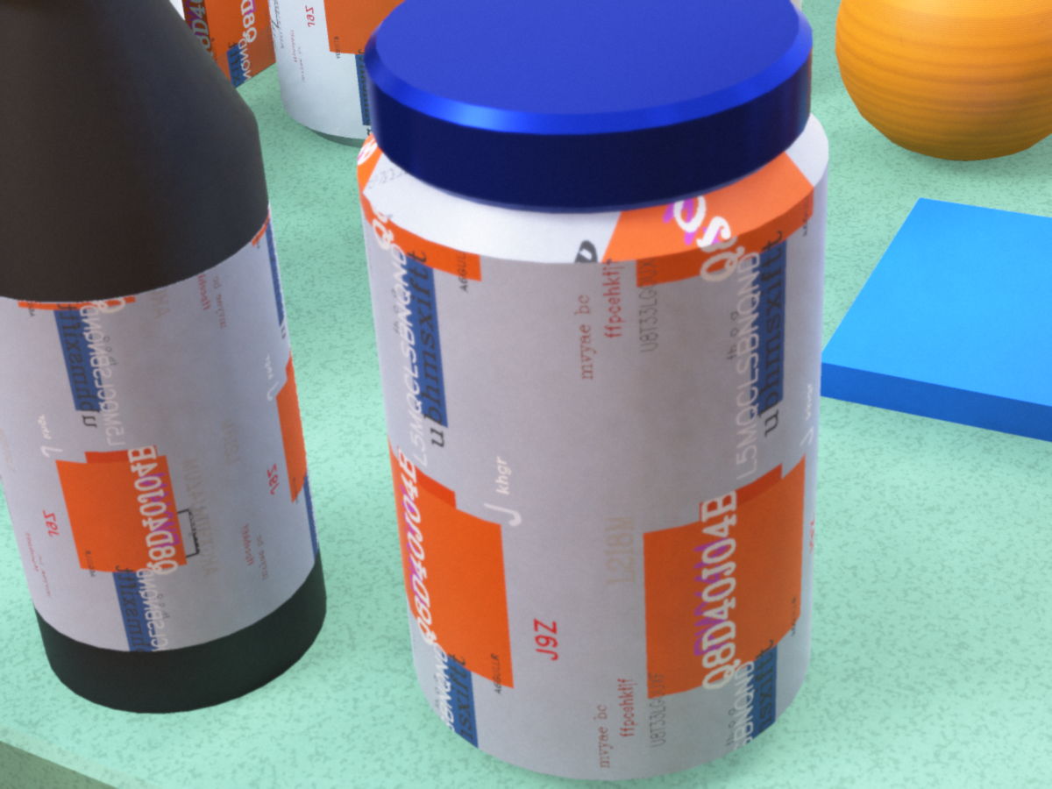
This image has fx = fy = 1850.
Relative to the camera, the jar at (600, 367) sits at a depth of 264 mm.
Seen from the camera, the point at (536, 55) lies at a depth of 265 mm.
The distance of the jar at (600, 367) from the point at (176, 442) is about 82 mm.
In terms of distance to the camera, between the point at (786, 780) and the point at (956, 316) the larger belongs to the point at (956, 316).
